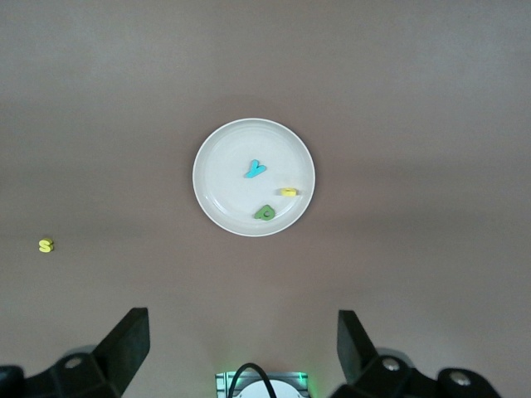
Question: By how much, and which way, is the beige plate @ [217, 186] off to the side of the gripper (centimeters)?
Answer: 6.9 centimeters left.

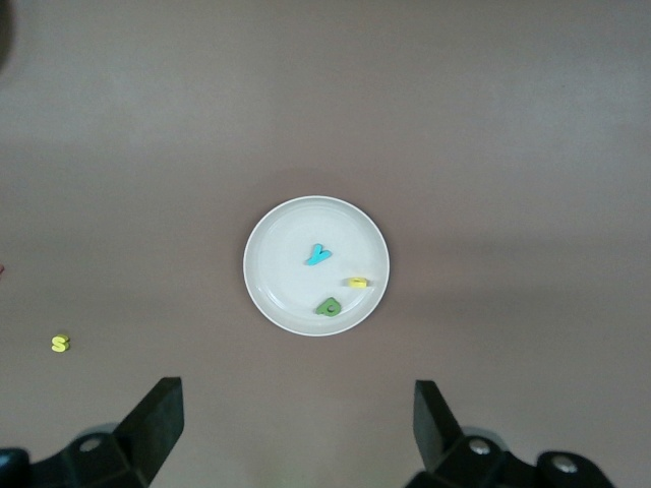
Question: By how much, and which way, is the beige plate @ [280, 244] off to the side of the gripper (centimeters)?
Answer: 5.2 centimeters left.

